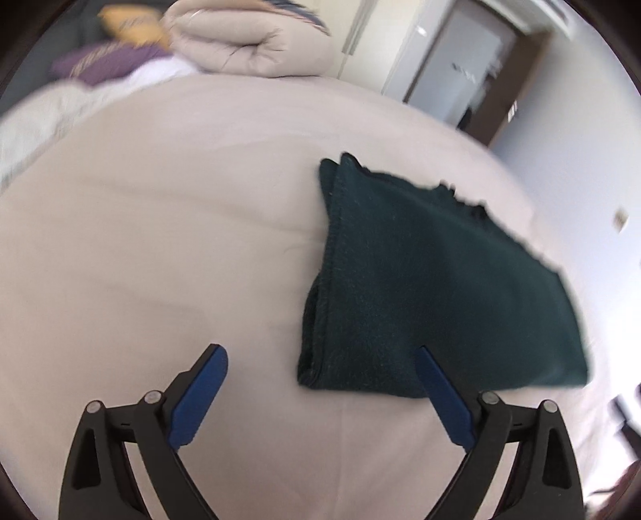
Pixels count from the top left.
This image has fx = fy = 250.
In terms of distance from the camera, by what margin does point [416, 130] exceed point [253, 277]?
17.9 inches
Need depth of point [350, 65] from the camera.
59.0 inches
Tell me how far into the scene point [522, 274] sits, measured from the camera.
9.7 inches
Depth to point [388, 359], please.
5.6 inches
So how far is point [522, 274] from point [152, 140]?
20.9 inches
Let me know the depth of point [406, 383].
5.3 inches
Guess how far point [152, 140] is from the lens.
9.5 inches
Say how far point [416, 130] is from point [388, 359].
29.1 inches
